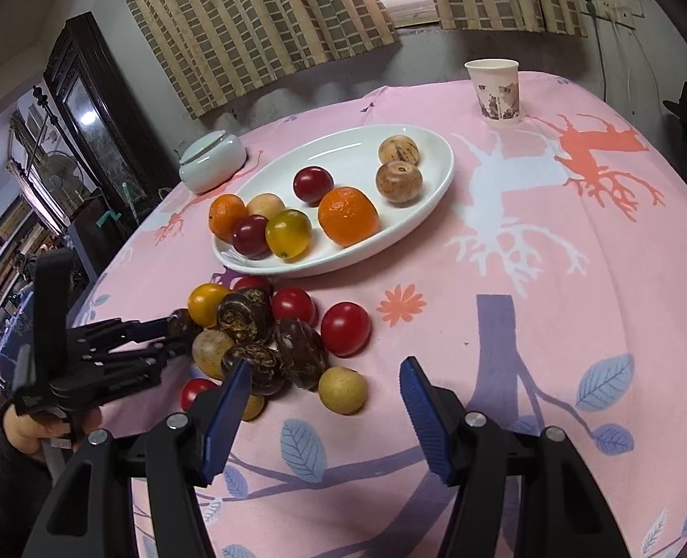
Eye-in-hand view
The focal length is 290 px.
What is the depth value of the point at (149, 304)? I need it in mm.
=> 311 mm from the camera.
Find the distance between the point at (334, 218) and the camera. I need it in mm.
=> It's roughly 209 mm from the lens.
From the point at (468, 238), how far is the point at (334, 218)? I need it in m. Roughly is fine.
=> Around 0.10 m.
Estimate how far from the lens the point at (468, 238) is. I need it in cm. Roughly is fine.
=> The depth is 21 cm.
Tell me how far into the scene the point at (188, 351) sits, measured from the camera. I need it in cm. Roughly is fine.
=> About 22 cm.
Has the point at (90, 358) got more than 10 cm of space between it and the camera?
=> yes
